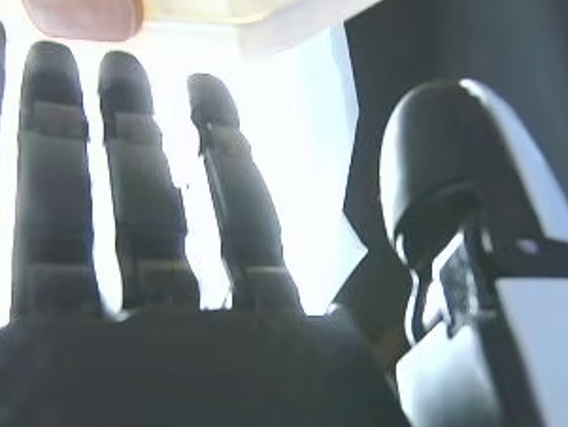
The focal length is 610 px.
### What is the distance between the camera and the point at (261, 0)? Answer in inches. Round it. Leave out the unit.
8

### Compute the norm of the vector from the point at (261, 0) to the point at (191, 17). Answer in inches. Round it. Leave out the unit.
1

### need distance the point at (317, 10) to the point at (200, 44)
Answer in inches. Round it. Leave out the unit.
2

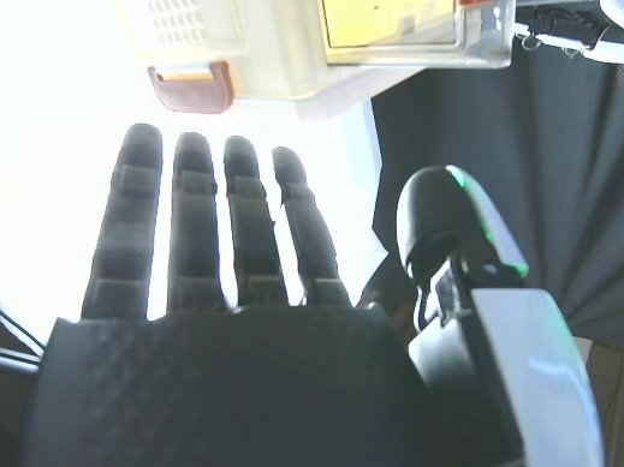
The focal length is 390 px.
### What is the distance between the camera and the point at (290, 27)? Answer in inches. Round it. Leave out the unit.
7

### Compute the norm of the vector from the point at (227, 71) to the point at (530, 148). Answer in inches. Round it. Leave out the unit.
28

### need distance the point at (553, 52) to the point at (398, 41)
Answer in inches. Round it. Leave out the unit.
25

